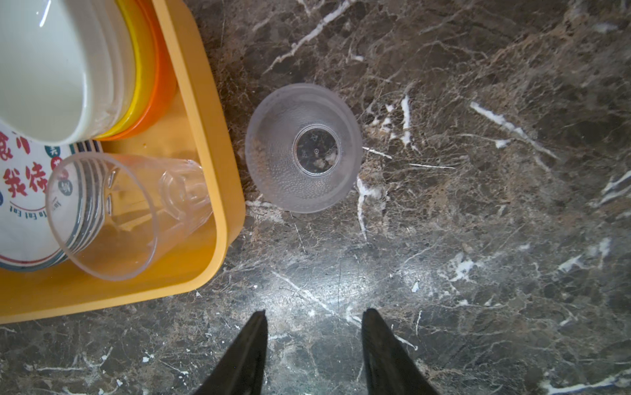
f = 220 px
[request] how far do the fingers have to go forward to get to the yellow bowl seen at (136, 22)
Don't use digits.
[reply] Eleven centimetres
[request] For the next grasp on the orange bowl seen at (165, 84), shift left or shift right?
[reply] Left
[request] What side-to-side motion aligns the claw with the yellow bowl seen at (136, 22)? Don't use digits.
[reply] Left eleven centimetres
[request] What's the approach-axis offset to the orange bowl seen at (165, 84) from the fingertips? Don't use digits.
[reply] Thirteen centimetres
